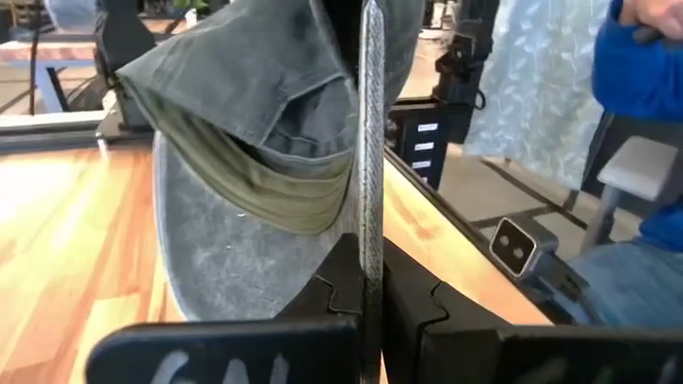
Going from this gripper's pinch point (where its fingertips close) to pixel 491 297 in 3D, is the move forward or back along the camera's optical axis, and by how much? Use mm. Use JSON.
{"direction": "forward", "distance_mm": 207}

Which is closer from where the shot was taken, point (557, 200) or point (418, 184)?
point (418, 184)

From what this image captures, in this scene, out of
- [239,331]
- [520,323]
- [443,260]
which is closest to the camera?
[239,331]

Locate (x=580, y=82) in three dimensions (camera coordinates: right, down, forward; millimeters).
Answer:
(1345, -640, 1951)

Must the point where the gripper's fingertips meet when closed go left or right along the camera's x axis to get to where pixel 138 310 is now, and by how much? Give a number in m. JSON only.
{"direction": "left", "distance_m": 0.184}

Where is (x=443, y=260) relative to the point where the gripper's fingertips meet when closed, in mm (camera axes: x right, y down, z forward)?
(93, 49, 248)

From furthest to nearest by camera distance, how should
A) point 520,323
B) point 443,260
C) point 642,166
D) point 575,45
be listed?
point 575,45 → point 642,166 → point 443,260 → point 520,323

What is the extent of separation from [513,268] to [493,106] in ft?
7.518

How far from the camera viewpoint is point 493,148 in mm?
2448

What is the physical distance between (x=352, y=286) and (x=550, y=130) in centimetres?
249.1

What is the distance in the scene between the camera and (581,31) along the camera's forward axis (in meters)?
1.884

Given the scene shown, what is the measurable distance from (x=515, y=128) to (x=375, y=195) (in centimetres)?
255.6

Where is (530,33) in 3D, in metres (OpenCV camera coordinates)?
(1.132, -0.978, 2.075)

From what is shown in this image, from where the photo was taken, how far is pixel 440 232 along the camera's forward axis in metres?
0.398

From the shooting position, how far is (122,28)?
1.551 ft

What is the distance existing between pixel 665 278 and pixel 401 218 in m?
0.477

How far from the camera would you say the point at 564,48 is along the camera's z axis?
6.465 ft

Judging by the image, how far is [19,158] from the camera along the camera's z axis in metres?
0.512

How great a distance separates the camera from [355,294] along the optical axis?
6.8 cm

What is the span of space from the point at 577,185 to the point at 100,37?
2.392 meters

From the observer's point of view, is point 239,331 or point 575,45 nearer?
point 239,331

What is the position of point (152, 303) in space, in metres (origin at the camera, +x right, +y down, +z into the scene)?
(-0.166, 0.094, 0.296)

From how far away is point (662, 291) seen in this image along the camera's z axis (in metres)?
0.535

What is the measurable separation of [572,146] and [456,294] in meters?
2.439

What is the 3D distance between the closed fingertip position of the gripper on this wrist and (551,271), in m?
0.257

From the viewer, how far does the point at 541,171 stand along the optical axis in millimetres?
2261

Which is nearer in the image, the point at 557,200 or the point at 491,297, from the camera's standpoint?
the point at 491,297
